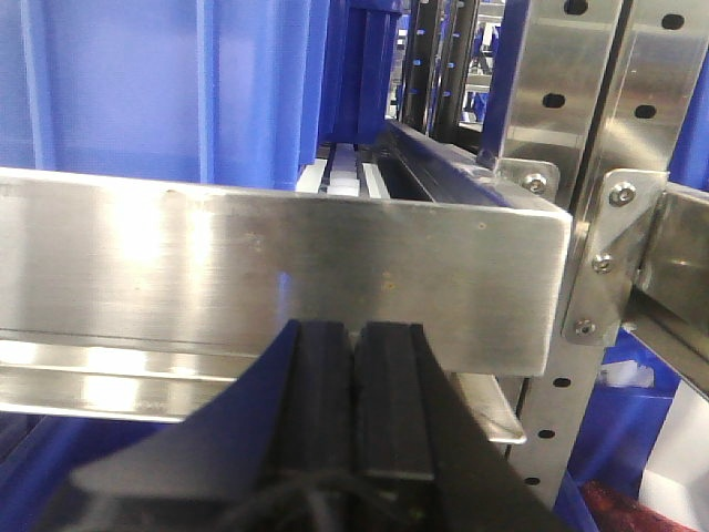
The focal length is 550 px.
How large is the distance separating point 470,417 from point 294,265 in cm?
13.6

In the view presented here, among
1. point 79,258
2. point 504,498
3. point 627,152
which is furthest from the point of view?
point 627,152

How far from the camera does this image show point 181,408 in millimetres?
227

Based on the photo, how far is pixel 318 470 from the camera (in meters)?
0.070

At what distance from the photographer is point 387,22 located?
0.725 m

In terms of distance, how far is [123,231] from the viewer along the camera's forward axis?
205 millimetres

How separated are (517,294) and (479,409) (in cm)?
8.4

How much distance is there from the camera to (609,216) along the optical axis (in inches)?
12.55

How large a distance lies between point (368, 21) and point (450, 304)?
1.876 feet

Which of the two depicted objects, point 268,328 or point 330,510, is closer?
point 330,510

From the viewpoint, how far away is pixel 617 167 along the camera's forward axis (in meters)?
0.341

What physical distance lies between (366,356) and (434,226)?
118 mm

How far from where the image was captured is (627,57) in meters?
0.307

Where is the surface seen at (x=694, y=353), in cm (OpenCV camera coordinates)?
(20.3, 6.4, 31.8)

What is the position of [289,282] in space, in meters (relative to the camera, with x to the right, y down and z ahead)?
(-0.020, 0.016, 0.212)

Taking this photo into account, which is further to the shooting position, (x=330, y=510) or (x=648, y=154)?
(x=648, y=154)

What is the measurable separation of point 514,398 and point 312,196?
0.294 meters

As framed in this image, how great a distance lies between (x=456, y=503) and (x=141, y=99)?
7.96 inches

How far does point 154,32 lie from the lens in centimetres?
20.9

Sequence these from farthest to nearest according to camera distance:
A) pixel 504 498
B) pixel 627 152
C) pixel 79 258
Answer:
pixel 627 152
pixel 79 258
pixel 504 498

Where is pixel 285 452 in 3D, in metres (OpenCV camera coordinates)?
(-0.008, 0.028, 0.073)

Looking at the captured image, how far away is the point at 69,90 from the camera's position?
21.7 centimetres

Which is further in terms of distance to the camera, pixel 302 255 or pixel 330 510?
pixel 302 255
